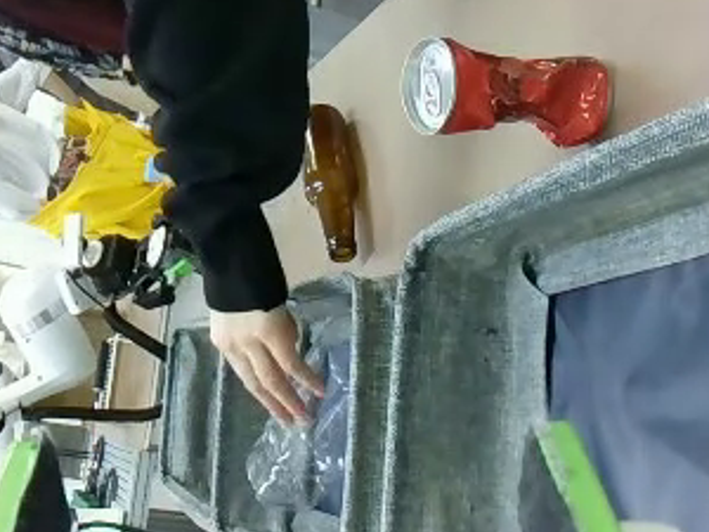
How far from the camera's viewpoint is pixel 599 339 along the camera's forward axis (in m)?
0.458

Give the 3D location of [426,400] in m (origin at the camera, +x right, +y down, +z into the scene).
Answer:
(0.043, 0.079, 0.500)

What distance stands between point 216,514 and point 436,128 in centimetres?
48.1

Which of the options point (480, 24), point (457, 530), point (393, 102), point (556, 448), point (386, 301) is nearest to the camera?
point (556, 448)

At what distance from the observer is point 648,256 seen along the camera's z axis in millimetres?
427

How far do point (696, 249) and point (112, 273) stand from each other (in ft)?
2.903

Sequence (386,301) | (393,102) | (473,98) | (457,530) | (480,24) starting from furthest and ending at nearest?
(393,102) → (480,24) → (386,301) → (457,530) → (473,98)

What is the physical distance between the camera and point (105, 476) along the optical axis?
112.10 inches

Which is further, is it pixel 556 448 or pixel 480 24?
pixel 480 24

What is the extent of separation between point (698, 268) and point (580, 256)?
0.091 meters

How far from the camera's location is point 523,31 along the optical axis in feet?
1.946

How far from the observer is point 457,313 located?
517 millimetres

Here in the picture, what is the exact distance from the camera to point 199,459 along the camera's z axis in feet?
3.621

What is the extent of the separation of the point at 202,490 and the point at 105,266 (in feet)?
1.080

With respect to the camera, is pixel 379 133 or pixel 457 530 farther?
pixel 379 133

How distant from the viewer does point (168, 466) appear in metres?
1.107

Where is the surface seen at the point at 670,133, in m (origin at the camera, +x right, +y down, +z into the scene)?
(0.123, -0.050, 0.316)

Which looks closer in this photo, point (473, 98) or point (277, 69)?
point (473, 98)

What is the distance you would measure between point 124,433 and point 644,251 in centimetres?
246.7

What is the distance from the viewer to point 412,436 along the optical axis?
492 millimetres

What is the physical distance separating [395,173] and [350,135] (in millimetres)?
129

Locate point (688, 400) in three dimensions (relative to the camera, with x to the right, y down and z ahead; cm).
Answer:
(16.1, 6.5, 38.9)

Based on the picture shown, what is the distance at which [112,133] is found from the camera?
2612mm
